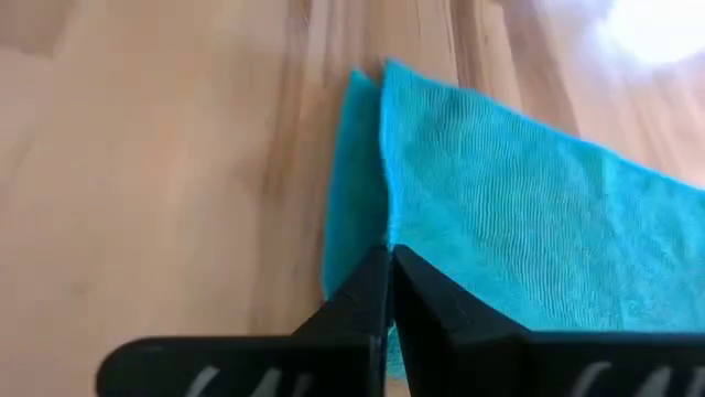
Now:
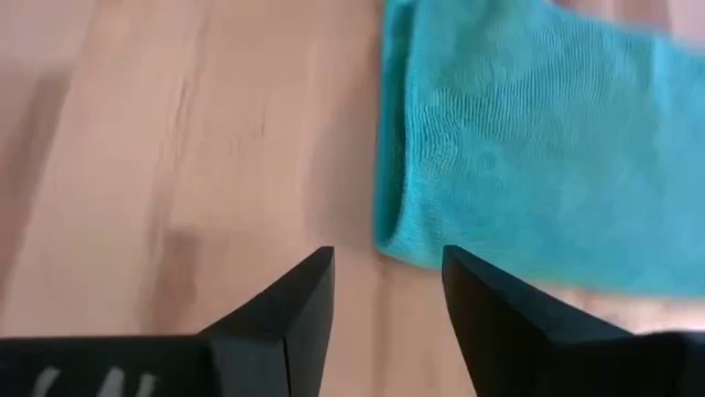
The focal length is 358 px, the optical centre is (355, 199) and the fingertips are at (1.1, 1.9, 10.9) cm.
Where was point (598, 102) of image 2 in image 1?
[552, 206]
